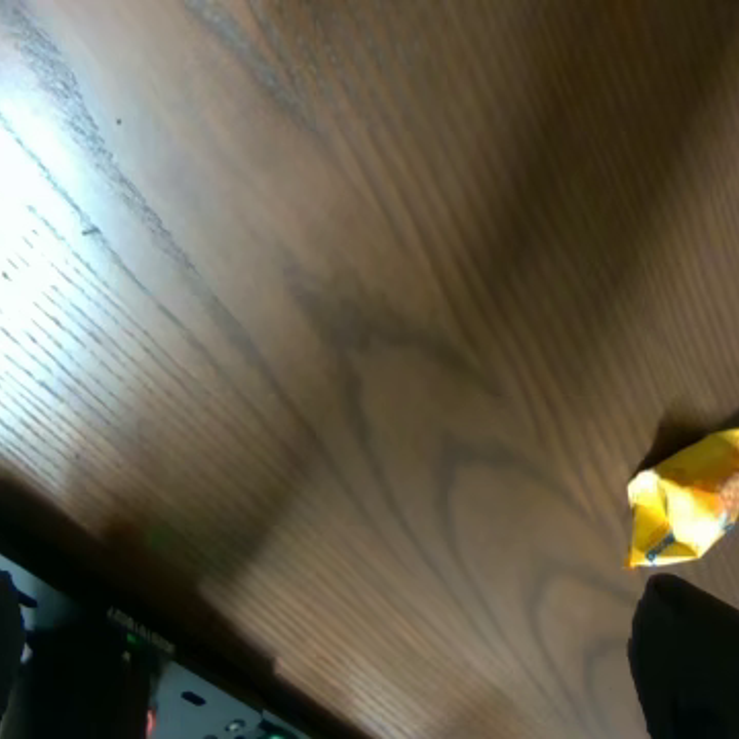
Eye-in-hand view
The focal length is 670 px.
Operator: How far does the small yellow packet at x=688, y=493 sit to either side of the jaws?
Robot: right: 18.2 cm
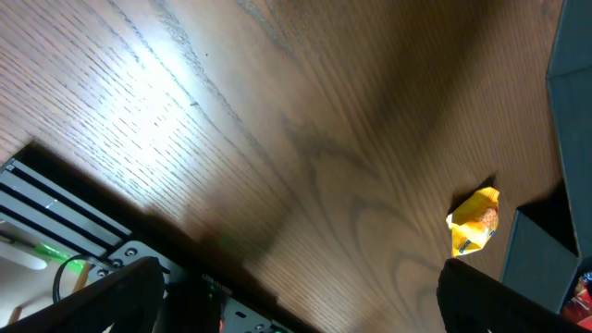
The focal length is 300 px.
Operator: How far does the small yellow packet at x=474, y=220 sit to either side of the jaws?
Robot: right: 18.3 cm
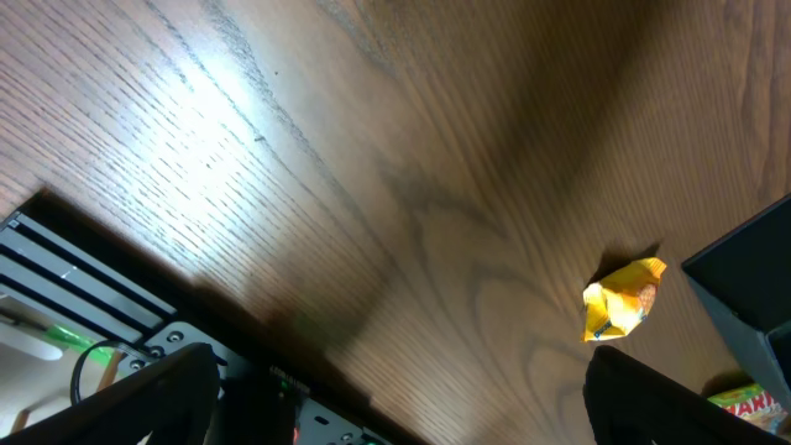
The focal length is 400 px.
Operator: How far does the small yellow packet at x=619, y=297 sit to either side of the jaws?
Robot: right: 17.6 cm
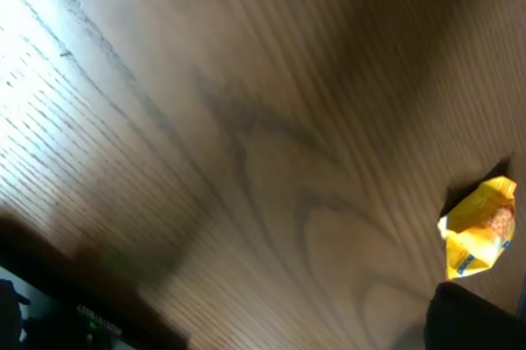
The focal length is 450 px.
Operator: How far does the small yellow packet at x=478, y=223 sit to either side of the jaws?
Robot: right: 18.4 cm
